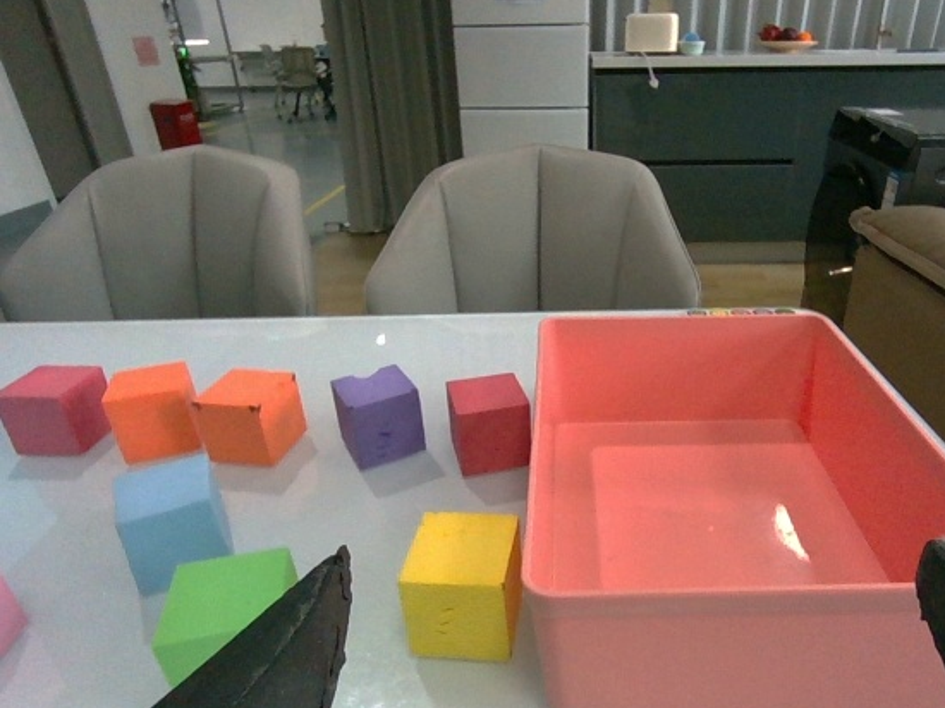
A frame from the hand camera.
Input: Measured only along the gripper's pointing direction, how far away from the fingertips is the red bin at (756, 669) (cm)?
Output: 15.4 centimeters
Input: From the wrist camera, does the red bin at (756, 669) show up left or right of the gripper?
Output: right
